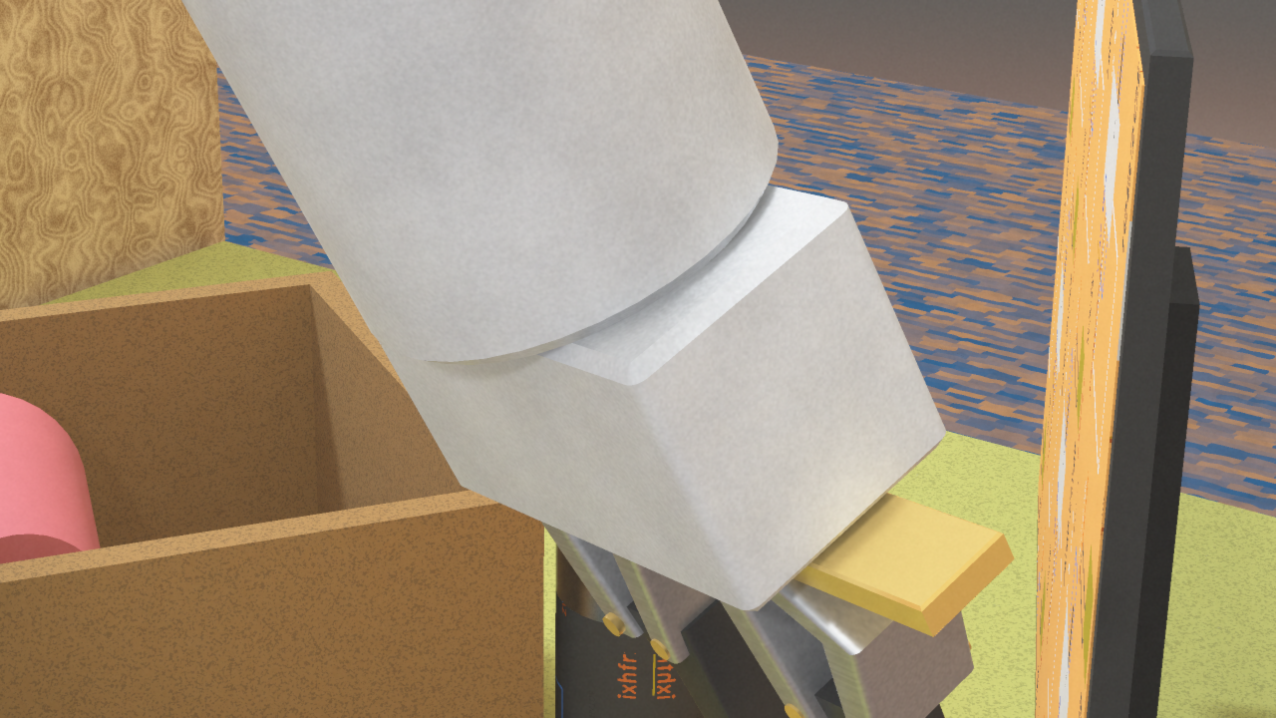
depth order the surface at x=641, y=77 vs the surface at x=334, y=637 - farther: surface at x=334, y=637
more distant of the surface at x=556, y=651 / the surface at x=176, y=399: surface at x=176, y=399
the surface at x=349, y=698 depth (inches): 32.9
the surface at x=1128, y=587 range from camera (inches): 19.2
